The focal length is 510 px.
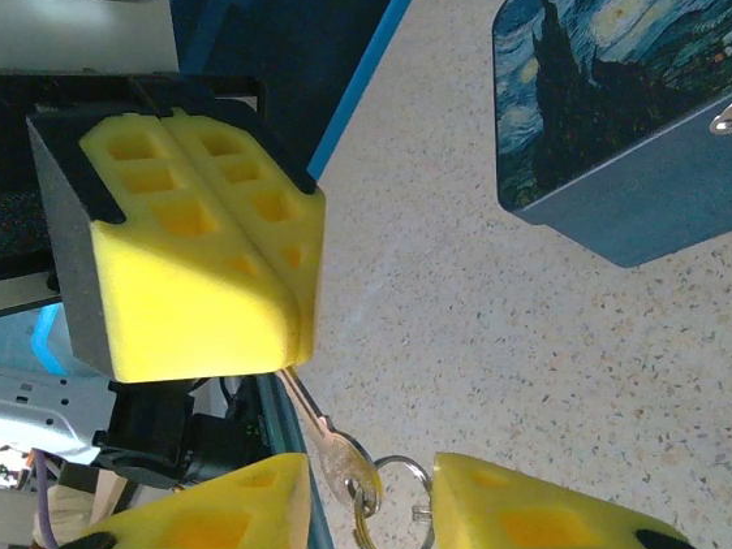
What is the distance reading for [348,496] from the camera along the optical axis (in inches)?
3.74

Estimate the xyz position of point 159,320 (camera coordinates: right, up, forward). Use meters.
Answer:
(-0.037, -0.008, 0.092)

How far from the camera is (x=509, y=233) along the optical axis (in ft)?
1.011

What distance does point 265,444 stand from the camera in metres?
0.501

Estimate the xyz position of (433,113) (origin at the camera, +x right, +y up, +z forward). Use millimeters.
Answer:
(58, 139, 445)

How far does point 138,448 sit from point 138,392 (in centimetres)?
5.0

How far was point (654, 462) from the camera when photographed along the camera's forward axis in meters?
0.193

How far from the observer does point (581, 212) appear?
0.195 metres

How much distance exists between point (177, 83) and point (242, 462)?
0.423m

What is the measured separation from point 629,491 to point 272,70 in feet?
2.060

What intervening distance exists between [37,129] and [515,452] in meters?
0.235

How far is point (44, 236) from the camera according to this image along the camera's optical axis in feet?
0.428

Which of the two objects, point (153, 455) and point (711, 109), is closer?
point (711, 109)

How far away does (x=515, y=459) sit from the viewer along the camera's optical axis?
9.75 inches

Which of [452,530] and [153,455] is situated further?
[153,455]

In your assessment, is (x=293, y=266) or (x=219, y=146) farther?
(x=219, y=146)

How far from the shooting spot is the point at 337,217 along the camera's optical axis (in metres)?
0.546

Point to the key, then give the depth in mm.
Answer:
(330, 457), 97 mm
